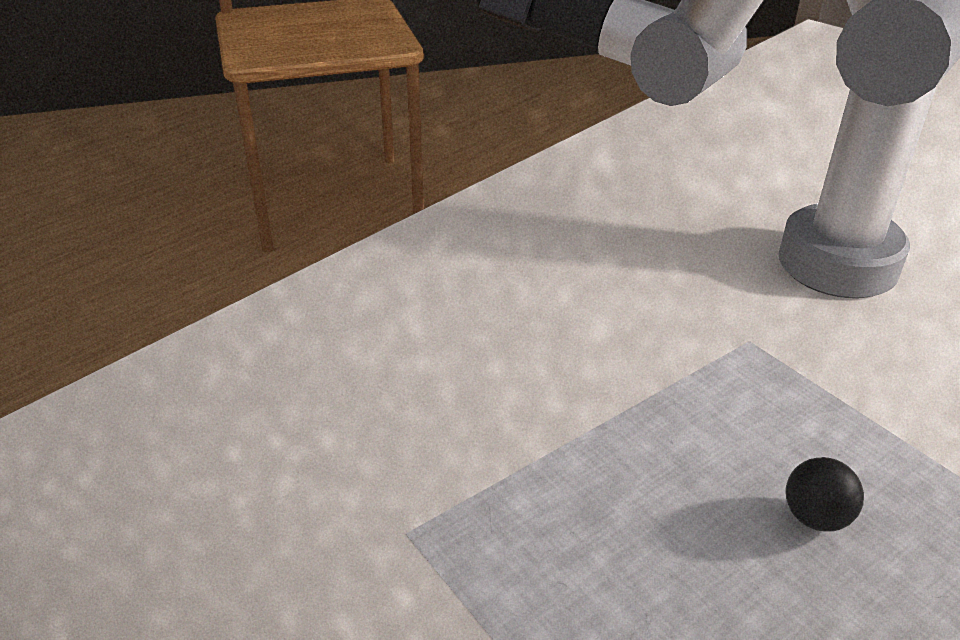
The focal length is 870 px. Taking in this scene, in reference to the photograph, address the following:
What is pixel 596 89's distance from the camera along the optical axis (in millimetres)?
2927

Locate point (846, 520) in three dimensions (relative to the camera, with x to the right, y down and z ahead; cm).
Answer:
(19.3, 10.6, 46.0)

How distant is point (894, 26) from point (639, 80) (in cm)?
21.9

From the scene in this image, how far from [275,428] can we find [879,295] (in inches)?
17.80

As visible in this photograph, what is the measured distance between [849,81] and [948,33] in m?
0.064

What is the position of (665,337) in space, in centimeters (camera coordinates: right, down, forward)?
(13.1, 1.2, 61.5)

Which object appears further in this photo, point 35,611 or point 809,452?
point 809,452

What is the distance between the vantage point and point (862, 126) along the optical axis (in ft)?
1.954

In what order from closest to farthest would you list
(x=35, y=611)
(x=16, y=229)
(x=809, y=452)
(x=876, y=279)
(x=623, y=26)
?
(x=35, y=611) < (x=809, y=452) < (x=876, y=279) < (x=623, y=26) < (x=16, y=229)

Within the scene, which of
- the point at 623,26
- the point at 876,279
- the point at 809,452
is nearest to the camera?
the point at 809,452

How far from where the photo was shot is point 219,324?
2.048 feet

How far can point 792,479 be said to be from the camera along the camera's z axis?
0.473 m

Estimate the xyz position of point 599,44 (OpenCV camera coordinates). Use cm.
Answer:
(10.0, -23.0, 72.8)

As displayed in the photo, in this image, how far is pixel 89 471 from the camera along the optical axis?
1.680 feet

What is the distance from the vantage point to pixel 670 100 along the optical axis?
71.2cm

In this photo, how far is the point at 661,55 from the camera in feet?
2.288

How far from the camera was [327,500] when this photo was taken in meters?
0.496

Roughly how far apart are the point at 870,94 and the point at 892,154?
5.1cm

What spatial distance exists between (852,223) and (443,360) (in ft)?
1.031

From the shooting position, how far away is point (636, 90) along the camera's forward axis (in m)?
2.922

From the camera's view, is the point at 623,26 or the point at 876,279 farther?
the point at 623,26

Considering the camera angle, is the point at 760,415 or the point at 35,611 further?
the point at 760,415

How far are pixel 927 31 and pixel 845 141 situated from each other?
9.6cm
